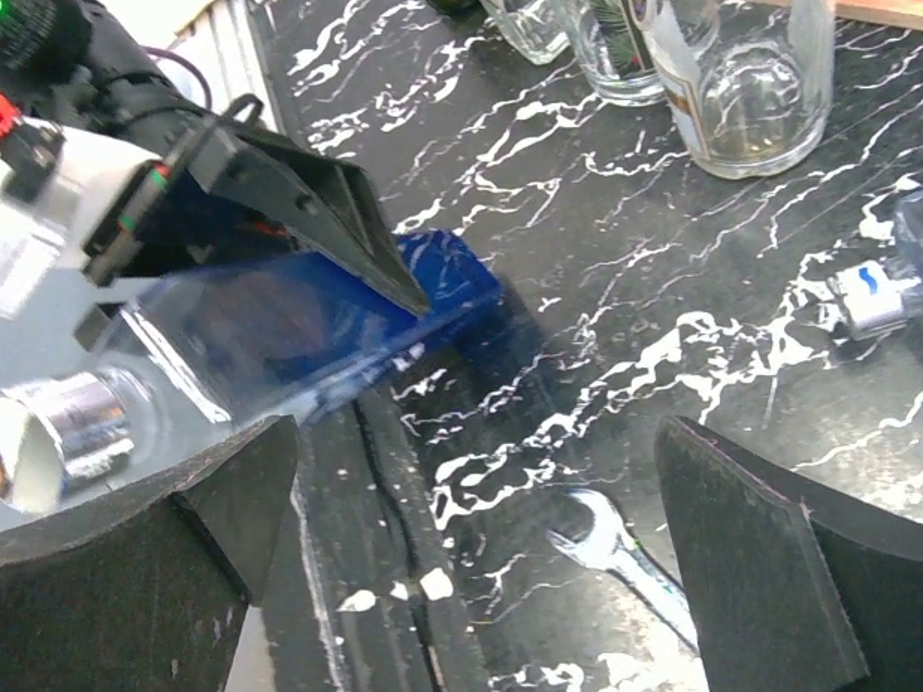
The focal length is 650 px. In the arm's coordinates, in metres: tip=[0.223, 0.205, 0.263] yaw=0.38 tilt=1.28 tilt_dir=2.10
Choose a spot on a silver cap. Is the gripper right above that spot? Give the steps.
Silver cap: at (48, 429)
Going straight down, the gripper lands at: (676, 523)
Error right in the image ~ -0.103 m
Error up in the image ~ 0.003 m
Image right, in the arm's axes = (cos(yaw), sin(yaw)) = (cos(0.38), sin(0.38)) = (0.929, 0.371)
Image up, in the arm's axes = (-sin(yaw), cos(yaw)) = (-0.371, 0.929)
Move = error right * image right + error up * image up = -0.103 * (0.929, 0.371) + 0.003 * (-0.371, 0.929) = (-0.097, -0.035) m
Target = tip + move = (0.223, 0.205) + (-0.097, -0.035) = (0.126, 0.170) m
Length of the move = sqrt((-0.097)**2 + (-0.035)**2) = 0.103 m
Lined up (within 0.02 m)? 0.103 >= 0.02, so no
